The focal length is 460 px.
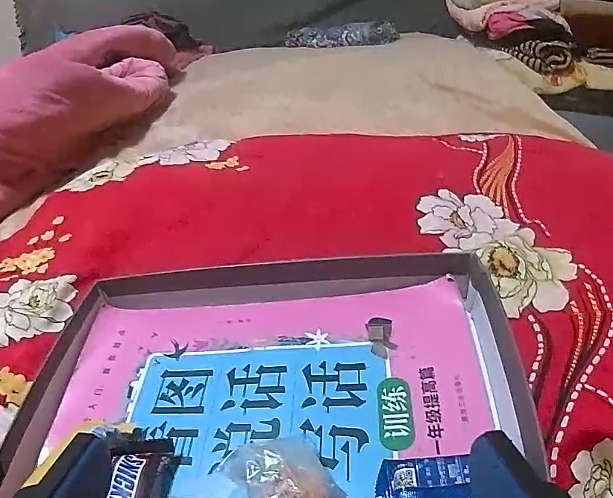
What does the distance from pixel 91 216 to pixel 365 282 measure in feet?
1.192

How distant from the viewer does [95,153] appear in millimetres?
824

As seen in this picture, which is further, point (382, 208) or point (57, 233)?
point (57, 233)

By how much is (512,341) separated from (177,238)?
1.103ft

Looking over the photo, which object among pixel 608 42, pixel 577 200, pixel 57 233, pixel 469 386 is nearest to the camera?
pixel 469 386

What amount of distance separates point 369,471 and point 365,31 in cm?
164.4

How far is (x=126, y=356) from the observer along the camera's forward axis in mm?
312

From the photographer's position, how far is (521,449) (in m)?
0.198

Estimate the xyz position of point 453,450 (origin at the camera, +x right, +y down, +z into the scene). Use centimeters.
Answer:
(7.9, 10.5, 21.8)

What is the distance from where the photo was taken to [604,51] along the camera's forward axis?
4.166 feet

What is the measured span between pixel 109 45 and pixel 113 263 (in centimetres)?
92.7

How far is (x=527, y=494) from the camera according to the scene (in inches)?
3.02

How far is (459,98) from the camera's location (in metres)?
0.819

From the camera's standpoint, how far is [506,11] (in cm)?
132.1

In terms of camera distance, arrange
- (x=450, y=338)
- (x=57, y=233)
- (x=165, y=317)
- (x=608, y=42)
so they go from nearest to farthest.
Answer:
1. (x=450, y=338)
2. (x=165, y=317)
3. (x=57, y=233)
4. (x=608, y=42)

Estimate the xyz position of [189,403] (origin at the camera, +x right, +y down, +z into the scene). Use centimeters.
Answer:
(-7.4, 9.6, 27.0)

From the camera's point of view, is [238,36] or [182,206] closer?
[182,206]

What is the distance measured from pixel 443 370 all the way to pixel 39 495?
23.6 cm

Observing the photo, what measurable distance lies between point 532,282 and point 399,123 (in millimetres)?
449

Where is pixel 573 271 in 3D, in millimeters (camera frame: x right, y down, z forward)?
(213, 12, 322)

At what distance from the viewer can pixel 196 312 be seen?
34.3 cm

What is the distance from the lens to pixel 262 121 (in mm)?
784

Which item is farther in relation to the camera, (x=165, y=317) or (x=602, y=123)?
(x=602, y=123)
